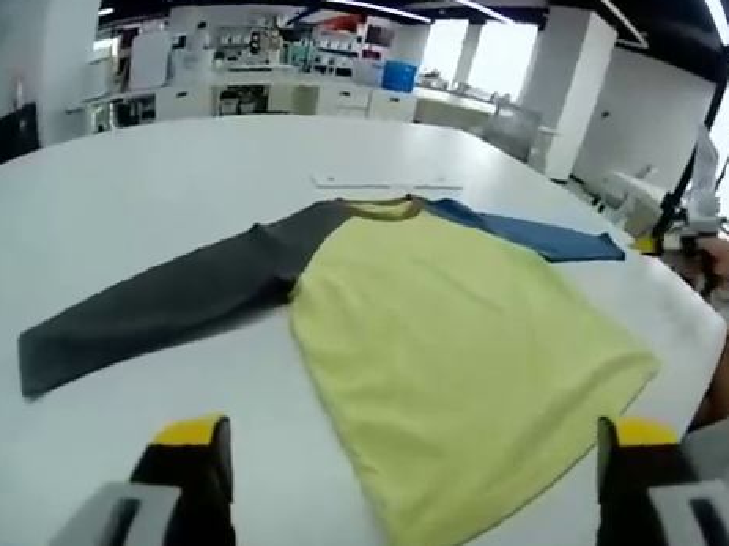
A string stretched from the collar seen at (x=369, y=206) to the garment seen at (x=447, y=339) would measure 25.9 cm.
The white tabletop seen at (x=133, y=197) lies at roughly 43.3 cm from the camera.
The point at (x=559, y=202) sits 71.8 cm from the camera.
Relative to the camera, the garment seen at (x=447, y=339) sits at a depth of 29.1 cm.
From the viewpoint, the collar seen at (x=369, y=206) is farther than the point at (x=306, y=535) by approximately 33.7 cm.
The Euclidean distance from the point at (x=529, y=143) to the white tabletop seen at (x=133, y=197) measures 297.7 cm.
